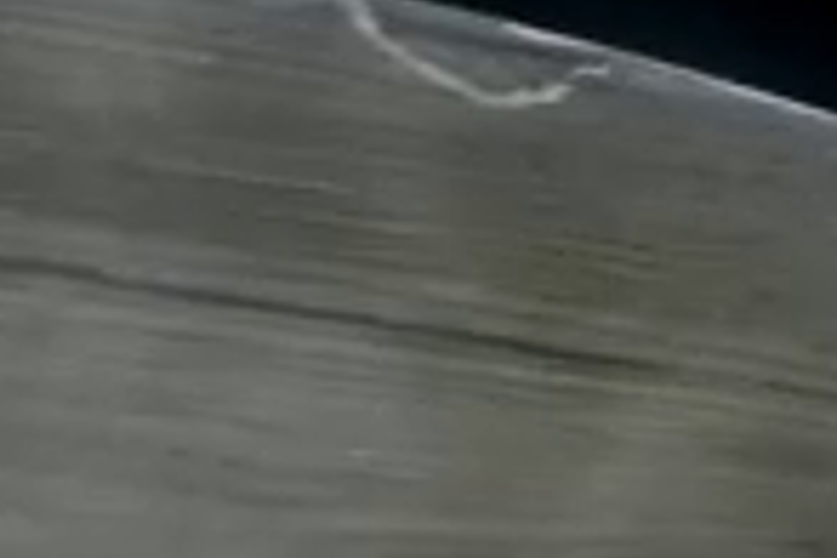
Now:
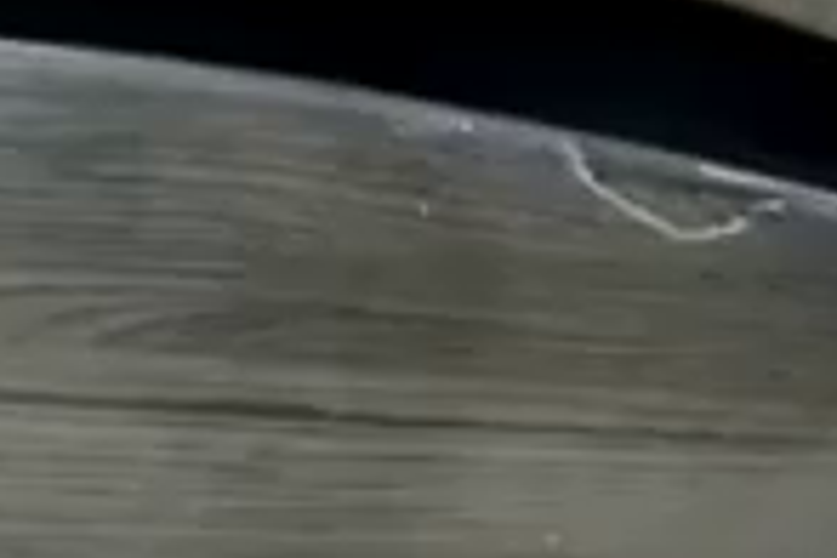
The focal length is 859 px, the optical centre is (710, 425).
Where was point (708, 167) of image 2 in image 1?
[548, 26]
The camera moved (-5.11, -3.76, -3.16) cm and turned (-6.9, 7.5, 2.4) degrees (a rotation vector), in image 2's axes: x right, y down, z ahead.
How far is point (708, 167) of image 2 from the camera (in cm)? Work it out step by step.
In image 1: (548, 26)
Lens distortion: too large to triangulate
Depth by eye ≈ 16.4 cm
